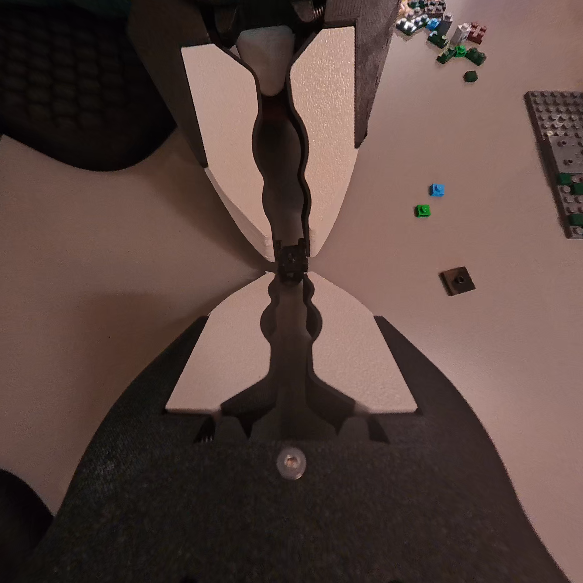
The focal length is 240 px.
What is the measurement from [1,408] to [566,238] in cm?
36.5

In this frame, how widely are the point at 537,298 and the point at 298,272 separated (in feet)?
0.514

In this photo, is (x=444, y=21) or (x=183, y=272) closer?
(x=183, y=272)

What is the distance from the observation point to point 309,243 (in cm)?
13.0

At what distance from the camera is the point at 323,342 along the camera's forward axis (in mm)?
83

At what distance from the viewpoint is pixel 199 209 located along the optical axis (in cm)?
16.8

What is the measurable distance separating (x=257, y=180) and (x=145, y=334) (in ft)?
0.362

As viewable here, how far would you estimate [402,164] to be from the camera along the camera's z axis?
0.181m

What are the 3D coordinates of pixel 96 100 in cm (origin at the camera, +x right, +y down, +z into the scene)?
(-13.2, -12.9, 16.6)

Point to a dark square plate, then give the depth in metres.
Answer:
(457,281), 0.156 metres

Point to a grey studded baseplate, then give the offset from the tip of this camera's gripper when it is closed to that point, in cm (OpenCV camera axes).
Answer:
(561,158), offset (19.6, -8.9, 3.4)

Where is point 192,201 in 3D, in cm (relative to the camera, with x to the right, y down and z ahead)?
(-6.9, -6.3, 17.0)

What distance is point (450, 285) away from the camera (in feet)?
0.509

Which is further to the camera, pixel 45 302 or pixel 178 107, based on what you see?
pixel 45 302

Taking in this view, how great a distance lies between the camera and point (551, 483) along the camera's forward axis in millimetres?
131

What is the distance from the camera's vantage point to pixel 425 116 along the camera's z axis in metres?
0.193

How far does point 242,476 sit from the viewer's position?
47mm

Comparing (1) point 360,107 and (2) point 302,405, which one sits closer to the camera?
(1) point 360,107

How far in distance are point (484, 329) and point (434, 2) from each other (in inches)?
11.39
